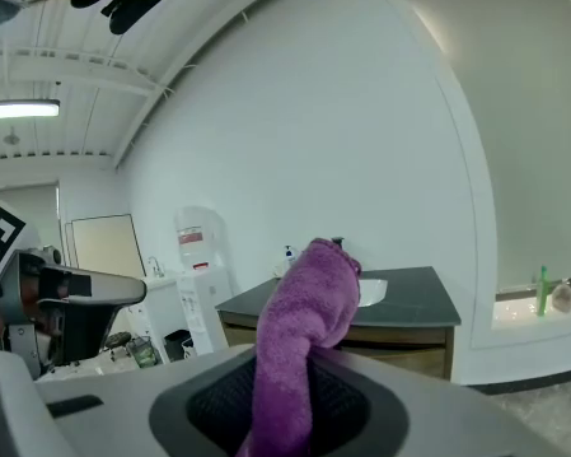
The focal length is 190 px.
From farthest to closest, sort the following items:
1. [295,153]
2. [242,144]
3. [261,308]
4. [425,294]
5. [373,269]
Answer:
[242,144] → [295,153] → [373,269] → [261,308] → [425,294]

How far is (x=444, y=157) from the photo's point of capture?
0.664 meters

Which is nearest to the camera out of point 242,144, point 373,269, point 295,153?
point 373,269

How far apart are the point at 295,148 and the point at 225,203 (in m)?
0.619

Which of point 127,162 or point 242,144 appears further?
point 127,162

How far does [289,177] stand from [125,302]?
0.984m

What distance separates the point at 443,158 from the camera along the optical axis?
66.7 cm

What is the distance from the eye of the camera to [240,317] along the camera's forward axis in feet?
2.170

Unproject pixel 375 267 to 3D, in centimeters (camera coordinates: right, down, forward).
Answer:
(42.8, 17.9, 84.8)

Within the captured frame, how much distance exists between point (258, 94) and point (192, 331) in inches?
68.78

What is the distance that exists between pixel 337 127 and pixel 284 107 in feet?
1.165

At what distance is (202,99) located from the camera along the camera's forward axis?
140.3 centimetres

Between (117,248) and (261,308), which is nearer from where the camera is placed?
(261,308)

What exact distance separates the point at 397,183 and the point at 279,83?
0.886m

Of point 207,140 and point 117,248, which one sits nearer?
point 207,140

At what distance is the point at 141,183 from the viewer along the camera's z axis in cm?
213.3

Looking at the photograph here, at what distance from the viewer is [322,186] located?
0.957m

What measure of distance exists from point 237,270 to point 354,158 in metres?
1.025

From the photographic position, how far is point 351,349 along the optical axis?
0.458 m

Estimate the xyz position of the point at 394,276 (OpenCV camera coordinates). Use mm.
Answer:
(450, 189, 712)

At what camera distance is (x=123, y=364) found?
134.9 centimetres

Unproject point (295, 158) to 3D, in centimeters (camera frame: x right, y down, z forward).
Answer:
(5.6, -37.9, 102.2)

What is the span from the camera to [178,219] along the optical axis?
128.9 centimetres
